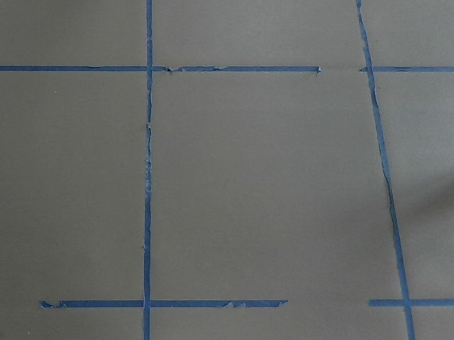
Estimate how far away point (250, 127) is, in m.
0.857
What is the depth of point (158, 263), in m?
0.777
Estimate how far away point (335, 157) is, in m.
0.844
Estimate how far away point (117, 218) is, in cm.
79.9
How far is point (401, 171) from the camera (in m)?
0.830
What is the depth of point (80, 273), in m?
0.771
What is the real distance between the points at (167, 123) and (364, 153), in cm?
33.9
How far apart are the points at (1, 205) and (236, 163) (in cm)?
39.2
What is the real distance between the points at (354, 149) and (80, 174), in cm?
46.6
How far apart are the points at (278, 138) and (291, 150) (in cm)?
3.0
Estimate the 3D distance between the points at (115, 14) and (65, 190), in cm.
34.5
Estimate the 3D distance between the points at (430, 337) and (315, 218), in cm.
23.3
